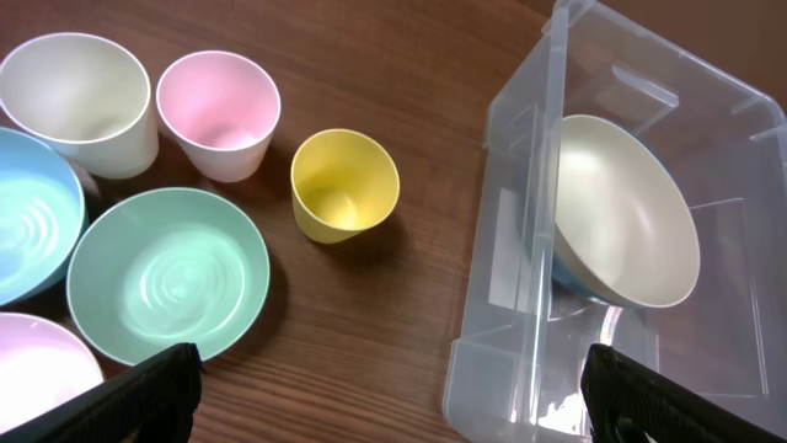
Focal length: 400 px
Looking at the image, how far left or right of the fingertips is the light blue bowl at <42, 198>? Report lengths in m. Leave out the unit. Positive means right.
-0.254

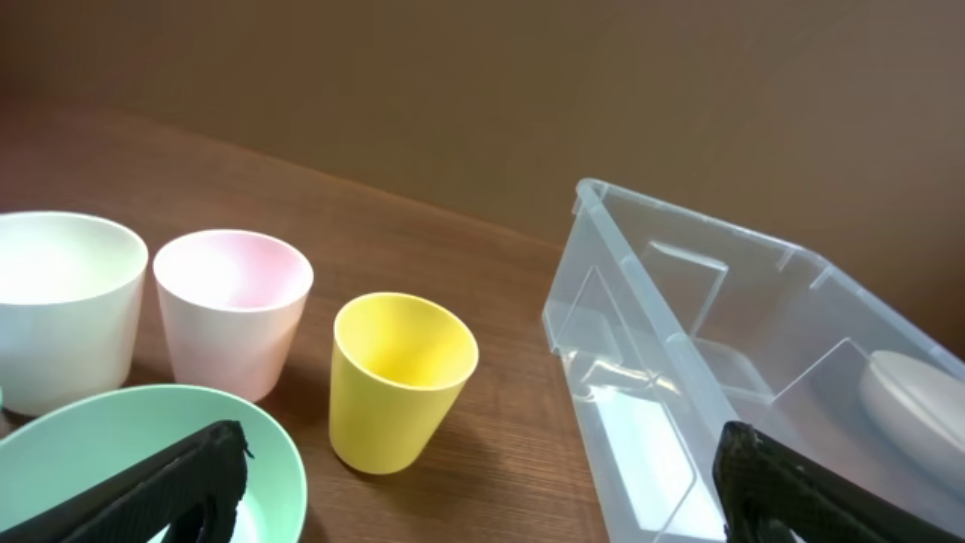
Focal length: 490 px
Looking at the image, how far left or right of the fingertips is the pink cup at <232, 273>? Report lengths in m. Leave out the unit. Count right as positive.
-0.150

